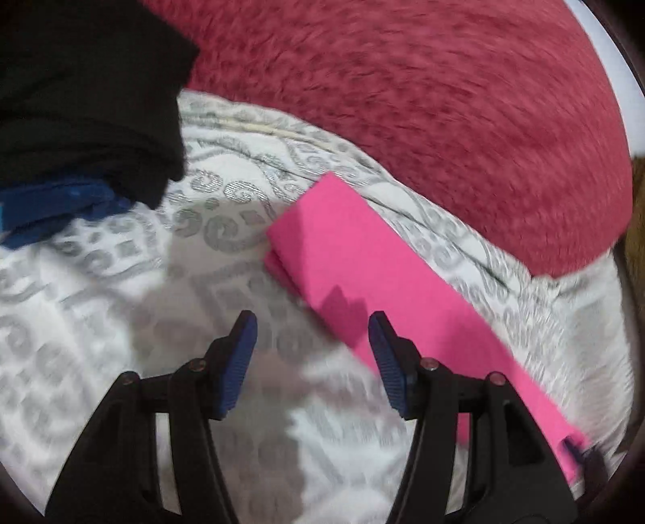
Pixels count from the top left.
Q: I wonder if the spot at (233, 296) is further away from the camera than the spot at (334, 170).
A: No.
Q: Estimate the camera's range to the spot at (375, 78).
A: 7.5 inches.
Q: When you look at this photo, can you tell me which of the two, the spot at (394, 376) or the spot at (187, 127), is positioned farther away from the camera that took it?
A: The spot at (187, 127).
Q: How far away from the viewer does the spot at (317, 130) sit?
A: 8.9 inches.
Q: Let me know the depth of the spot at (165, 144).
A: 4.8 inches.
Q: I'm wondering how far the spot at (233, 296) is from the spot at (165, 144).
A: 4.1 inches.
